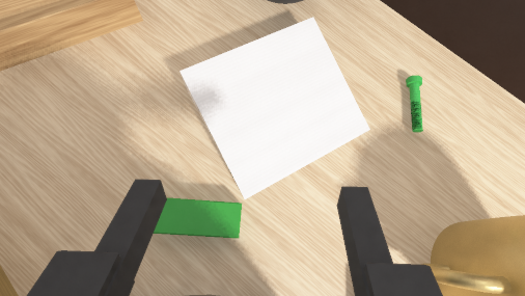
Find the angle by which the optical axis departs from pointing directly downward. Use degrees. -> 16°
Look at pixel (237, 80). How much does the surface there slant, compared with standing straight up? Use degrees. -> 77°
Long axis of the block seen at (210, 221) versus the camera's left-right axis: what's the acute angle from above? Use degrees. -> 4°
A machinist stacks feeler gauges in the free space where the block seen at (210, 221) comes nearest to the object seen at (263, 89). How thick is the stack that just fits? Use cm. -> 0.5 cm
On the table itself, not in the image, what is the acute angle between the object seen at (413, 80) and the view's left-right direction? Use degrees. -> 84°
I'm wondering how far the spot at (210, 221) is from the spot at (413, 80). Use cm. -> 24.4 cm
